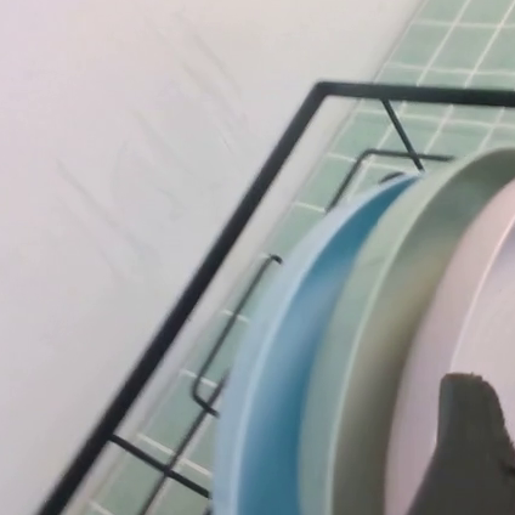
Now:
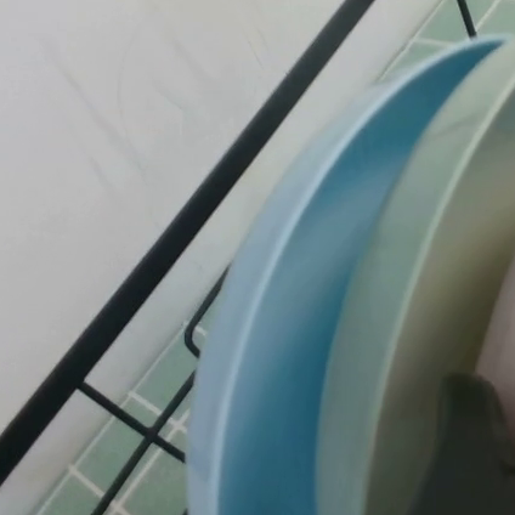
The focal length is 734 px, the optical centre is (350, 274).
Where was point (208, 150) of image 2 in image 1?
[190, 225]
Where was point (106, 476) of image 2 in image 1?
[127, 510]
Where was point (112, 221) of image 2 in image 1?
[115, 294]
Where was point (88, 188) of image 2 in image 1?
[94, 270]
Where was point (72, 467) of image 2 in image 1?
[94, 503]
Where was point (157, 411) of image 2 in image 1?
[169, 451]
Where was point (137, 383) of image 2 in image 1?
[145, 428]
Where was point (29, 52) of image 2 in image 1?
[42, 169]
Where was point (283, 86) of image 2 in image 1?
[251, 188]
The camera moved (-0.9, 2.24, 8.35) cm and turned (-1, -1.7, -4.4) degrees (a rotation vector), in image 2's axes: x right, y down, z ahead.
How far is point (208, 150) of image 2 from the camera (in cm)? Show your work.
Same point in image 1: (190, 225)
Lens distortion: small
With the camera's turn undone = (190, 225) rotated by (1, 1.7, 4.4) degrees = (217, 201)
Disparity in y = 201 - 150 = 51 px
Pixels from centre = 201 - 274 = -73 px
Depth = (focal length · move down - pixels from centre · move ahead) / disparity = (734 · 2.24 - (-73) · 8.35) / 51 = (1644.16 - (-609.55)) / 51 = 2253.71 / 51 = 44.2 cm
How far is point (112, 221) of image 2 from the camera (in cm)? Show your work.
Same point in image 1: (115, 294)
Lens distortion: small
With the camera's turn undone = (115, 294) rotated by (1, 1.7, 4.4) degrees = (138, 264)
Disparity in y = 264 - 221 = 43 px
Pixels from centre = 264 - 274 = -10 px
Depth = (focal length · move down - pixels from centre · move ahead) / disparity = (734 · 2.24 - (-10) · 8.35) / 43 = (1644.16 - (-83.5)) / 43 = 1727.66 / 43 = 40.2 cm
